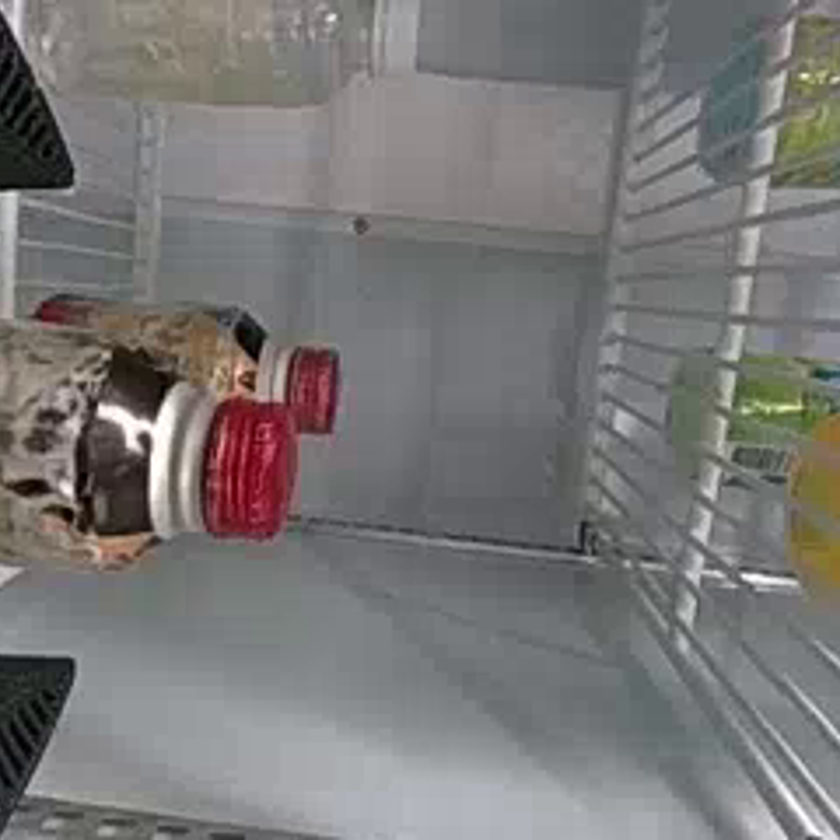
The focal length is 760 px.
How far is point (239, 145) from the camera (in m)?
0.459
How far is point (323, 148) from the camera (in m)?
0.456
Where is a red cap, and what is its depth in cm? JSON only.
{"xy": [253, 435], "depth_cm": 19.3}
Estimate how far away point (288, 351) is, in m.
0.317
